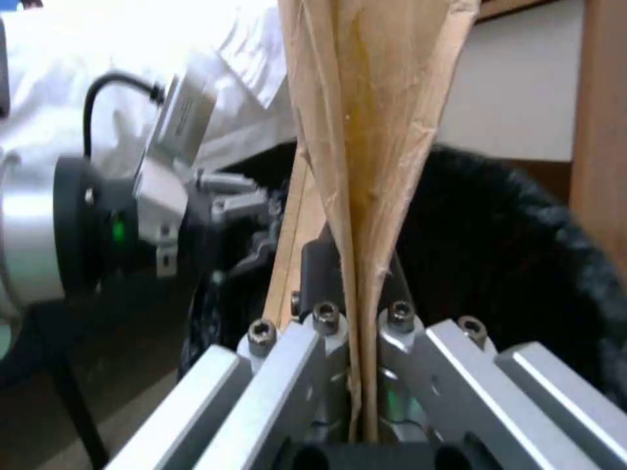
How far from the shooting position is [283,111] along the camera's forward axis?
59.2 centimetres

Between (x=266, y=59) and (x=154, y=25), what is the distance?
17.5cm

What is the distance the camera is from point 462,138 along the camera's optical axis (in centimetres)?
51.2

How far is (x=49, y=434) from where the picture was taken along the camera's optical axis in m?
0.605

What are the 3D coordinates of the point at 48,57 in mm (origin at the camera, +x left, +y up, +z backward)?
(354, 181, -420)

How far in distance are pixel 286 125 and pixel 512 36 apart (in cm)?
37.8

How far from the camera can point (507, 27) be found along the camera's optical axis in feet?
1.340

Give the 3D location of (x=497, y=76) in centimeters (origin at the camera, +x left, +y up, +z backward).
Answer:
(-25.5, 16.9, -43.8)

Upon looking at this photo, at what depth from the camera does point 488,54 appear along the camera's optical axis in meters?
0.436

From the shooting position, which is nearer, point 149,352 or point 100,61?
point 100,61

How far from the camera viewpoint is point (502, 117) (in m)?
0.454

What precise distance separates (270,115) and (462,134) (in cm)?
33.0

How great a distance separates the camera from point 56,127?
421 mm

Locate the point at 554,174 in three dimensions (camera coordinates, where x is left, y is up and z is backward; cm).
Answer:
(-33.5, 6.6, -43.8)

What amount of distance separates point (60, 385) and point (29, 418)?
6.9cm

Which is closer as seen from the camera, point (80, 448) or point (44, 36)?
point (44, 36)

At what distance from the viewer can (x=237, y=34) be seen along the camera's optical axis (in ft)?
1.677

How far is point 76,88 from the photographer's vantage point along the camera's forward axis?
43.2cm

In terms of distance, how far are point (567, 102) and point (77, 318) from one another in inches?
31.21

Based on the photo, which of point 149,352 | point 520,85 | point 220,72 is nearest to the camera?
point 520,85

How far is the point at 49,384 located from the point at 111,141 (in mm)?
399

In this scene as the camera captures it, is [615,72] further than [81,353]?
No

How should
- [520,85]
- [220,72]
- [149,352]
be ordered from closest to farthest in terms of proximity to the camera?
[520,85] → [220,72] → [149,352]
